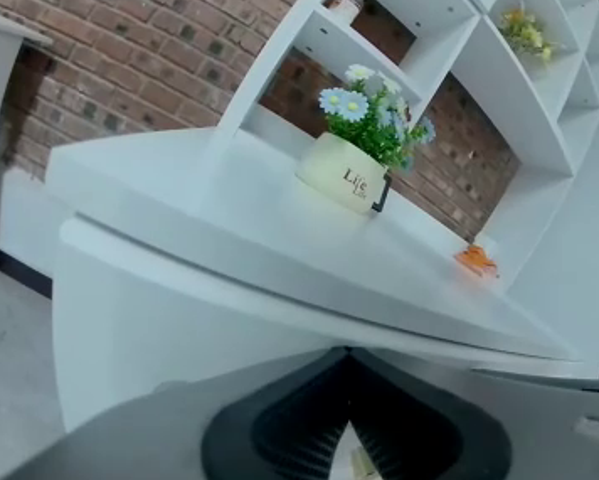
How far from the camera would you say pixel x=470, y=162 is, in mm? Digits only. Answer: 841
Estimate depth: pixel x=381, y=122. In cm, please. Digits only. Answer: 29.4
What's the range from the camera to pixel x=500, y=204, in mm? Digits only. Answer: 834
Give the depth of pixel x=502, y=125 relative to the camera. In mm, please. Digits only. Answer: 672
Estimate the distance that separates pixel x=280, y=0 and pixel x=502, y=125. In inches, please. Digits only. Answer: 32.7
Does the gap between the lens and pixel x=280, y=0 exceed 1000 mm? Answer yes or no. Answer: no
